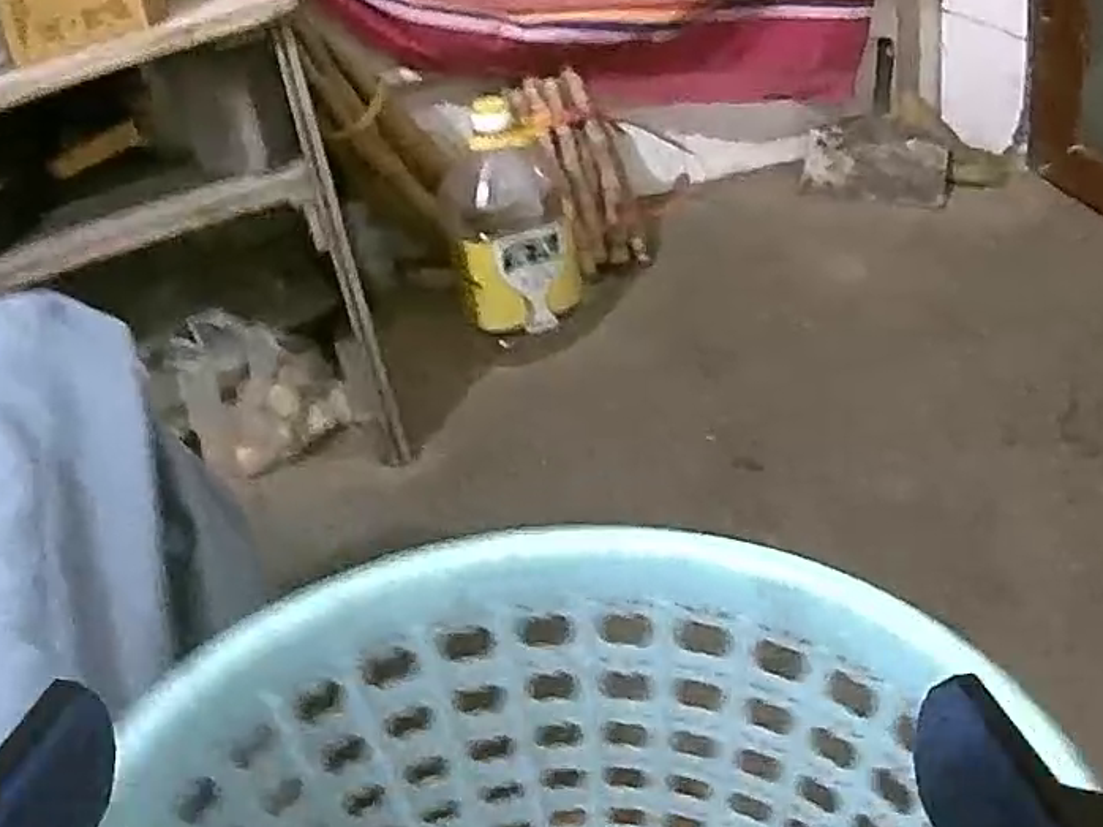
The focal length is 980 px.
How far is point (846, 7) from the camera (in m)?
1.428
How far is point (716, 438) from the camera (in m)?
1.099
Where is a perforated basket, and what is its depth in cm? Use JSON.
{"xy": [376, 805], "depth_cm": 29.5}
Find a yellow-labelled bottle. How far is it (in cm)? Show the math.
Location: (500, 198)
Edges: (473, 104), (536, 336)
Span in the image = √((536 − 473)² + (336 − 104)²) = 240 px
Actual span ≈ 30.7 cm
Depth = focal length × actual span / span in the image = 980 × 30.7 / 240 = 125.4 cm
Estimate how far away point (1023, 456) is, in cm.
98.6
